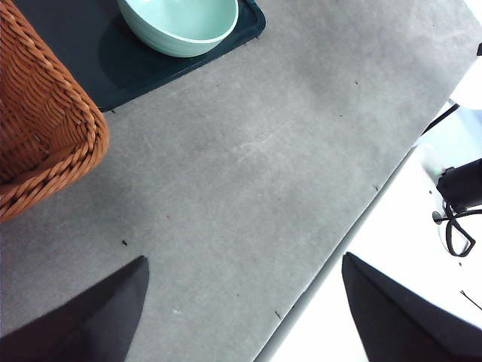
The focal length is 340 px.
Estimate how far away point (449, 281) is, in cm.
46.0
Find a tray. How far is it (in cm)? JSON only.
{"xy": [87, 34], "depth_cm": 32.9}
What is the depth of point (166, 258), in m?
0.30
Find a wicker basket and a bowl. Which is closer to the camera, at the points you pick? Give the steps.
Wicker basket: at (54, 131), depth ≈ 26.4 cm
Bowl: at (179, 28), depth ≈ 38.1 cm
Depths: 26.4 < 38.1
Answer: wicker basket
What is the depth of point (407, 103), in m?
0.55
